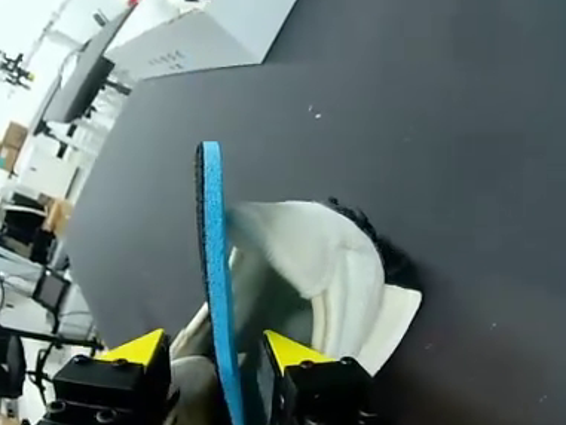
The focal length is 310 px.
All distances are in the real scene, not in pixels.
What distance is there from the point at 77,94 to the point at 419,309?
4.856ft

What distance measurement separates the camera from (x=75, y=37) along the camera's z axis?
3131 millimetres

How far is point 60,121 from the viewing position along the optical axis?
1.176m

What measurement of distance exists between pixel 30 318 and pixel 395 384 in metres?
2.311

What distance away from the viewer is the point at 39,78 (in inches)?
106.41

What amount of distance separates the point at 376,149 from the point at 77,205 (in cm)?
60.3

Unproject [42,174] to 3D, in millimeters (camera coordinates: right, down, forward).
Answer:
(-2591, -448, 2688)

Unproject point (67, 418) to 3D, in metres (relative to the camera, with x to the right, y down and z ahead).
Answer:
(-0.052, 0.054, 0.054)

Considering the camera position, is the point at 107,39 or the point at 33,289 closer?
the point at 107,39

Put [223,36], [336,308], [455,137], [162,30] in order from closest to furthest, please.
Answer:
[336,308], [455,137], [223,36], [162,30]

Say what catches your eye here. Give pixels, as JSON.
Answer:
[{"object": "insole", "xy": [216, 259]}]

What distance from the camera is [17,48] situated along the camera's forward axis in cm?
256.3

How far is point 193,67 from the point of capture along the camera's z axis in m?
0.426

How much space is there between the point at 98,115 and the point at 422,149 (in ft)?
4.862

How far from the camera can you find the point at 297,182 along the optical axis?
261mm

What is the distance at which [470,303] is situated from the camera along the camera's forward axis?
6.24 inches

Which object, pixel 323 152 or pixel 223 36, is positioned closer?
pixel 323 152

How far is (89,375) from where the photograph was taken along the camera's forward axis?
65 millimetres
